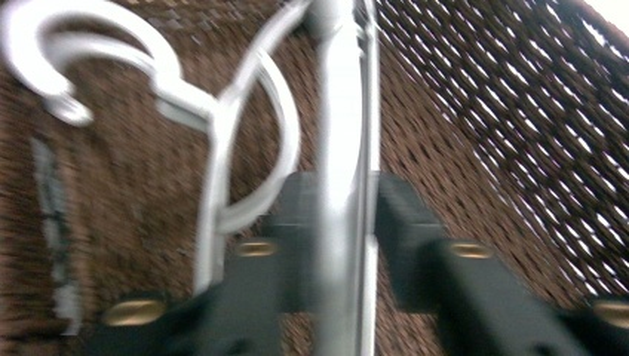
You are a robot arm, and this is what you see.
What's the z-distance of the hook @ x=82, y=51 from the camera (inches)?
6 inches
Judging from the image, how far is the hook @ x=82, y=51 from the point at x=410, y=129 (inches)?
9 inches
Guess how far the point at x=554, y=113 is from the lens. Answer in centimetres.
20 centimetres
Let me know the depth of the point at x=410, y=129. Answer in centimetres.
26 centimetres
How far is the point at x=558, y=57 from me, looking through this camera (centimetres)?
18 centimetres
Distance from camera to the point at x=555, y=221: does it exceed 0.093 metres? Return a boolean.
true
